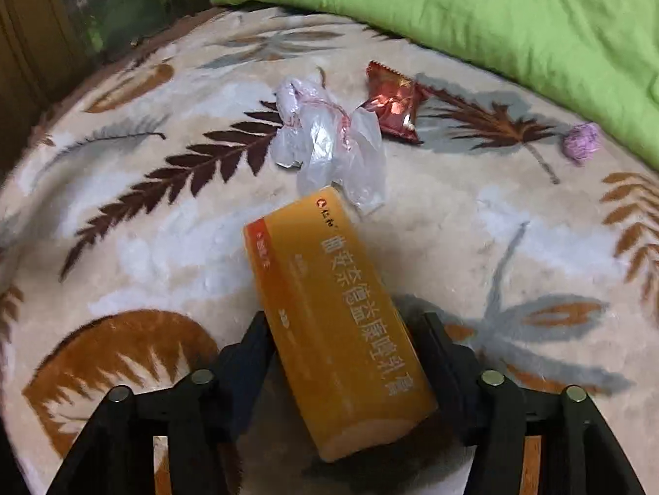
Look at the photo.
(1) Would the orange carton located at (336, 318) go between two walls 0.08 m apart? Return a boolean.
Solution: true
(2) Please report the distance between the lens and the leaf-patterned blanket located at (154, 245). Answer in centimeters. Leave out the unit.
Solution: 14.9
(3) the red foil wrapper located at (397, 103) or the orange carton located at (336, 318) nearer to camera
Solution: orange carton
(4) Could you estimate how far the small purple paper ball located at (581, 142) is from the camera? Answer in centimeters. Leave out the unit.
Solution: 16.2
